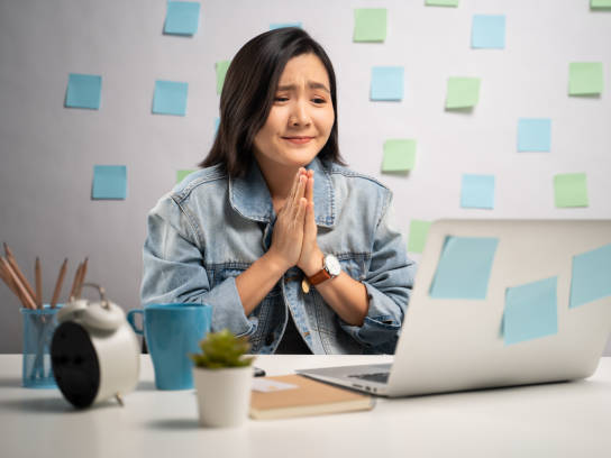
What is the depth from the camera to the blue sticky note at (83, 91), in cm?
198.6
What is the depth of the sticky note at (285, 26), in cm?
204.1
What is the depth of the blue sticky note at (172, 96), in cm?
200.8
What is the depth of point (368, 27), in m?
2.059
